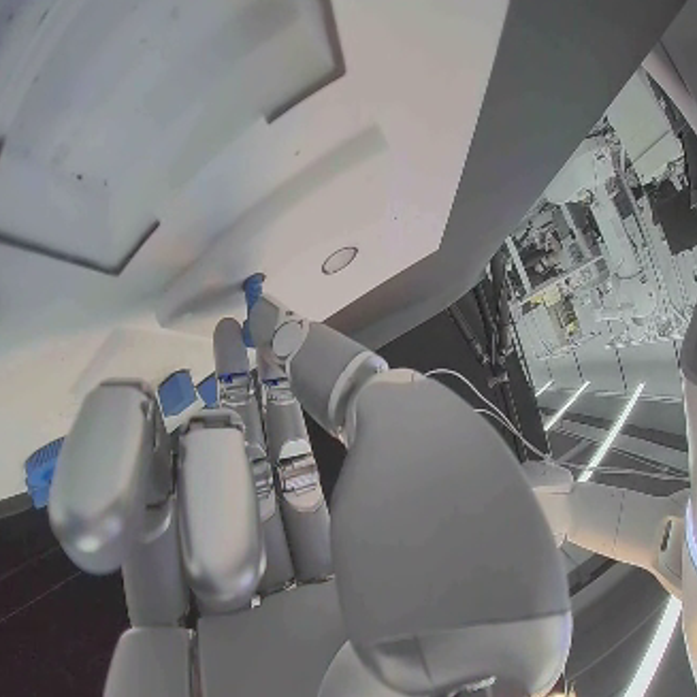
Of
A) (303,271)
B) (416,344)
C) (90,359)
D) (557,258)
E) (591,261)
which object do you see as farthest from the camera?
(557,258)

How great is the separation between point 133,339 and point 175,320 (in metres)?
0.022

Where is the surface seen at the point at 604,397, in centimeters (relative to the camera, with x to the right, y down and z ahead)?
(364.7, 39.2, 311.7)

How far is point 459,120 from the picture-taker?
10.8 centimetres

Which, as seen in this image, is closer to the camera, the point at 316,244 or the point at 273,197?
the point at 273,197

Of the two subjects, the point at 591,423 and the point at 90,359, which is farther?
the point at 591,423

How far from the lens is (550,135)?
152mm

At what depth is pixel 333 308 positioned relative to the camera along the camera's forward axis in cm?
24.4

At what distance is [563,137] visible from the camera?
161mm

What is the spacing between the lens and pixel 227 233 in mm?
95

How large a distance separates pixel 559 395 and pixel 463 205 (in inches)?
185.53

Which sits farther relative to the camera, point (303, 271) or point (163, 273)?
point (303, 271)

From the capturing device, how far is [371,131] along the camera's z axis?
9.4 centimetres

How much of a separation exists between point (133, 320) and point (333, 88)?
0.102 meters

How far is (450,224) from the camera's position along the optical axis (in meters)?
0.216

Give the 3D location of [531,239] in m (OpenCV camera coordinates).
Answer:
(2.241, -1.154, 3.102)

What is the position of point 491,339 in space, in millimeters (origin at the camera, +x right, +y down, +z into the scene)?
(359, -26, 678)

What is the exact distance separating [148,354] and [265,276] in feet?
0.227

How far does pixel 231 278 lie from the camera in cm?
11.9

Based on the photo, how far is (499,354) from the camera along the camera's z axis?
2.152 feet

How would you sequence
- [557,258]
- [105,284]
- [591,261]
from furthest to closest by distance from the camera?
[557,258] > [591,261] > [105,284]

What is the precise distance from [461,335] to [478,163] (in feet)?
1.875

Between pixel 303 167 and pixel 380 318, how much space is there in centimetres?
31.6
